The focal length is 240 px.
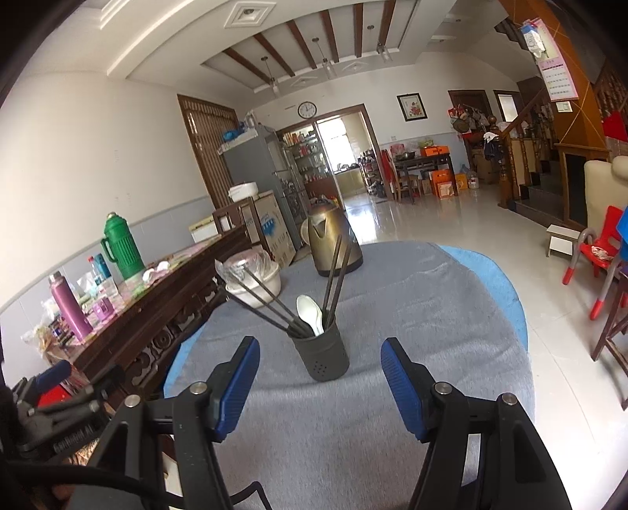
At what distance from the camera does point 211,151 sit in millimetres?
2605

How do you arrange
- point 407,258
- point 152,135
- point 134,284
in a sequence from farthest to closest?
point 152,135
point 134,284
point 407,258

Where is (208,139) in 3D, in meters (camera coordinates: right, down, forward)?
(-1.441, -1.820, 2.572)

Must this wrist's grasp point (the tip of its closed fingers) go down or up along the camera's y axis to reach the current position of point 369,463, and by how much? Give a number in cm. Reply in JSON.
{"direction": "down", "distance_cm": 19.3}

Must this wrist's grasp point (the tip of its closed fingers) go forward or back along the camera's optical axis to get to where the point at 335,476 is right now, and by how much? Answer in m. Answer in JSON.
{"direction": "forward", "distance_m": 0.094}

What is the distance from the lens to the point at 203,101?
247.2 centimetres

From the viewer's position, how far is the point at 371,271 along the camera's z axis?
69.2 cm

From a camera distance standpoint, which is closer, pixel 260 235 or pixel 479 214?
pixel 260 235

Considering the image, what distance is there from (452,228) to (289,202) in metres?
2.05

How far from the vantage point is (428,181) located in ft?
12.51

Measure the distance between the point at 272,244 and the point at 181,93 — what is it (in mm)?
2422

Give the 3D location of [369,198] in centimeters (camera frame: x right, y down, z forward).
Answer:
(105.2, -160.7, 470.9)

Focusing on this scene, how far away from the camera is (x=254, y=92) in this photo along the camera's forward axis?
3144 mm

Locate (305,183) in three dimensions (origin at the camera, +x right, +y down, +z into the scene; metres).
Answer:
(-0.250, -1.831, 4.504)

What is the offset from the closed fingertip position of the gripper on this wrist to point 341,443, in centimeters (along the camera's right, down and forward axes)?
(3.1, 18.6, 13.7)

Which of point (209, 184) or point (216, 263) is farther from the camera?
point (209, 184)

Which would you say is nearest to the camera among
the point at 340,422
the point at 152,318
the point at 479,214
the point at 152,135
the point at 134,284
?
the point at 340,422

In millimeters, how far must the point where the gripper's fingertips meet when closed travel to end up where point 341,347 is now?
261

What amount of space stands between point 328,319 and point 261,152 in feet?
9.74

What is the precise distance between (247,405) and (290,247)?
2.57 m

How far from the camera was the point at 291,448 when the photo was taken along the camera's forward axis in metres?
0.28

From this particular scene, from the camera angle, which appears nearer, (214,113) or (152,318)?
(152,318)

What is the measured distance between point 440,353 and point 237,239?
38.10 inches

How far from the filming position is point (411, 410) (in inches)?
2.95

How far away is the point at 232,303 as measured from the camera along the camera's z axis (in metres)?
0.79

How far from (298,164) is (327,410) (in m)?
4.82

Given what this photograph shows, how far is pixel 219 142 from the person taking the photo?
281.6 centimetres
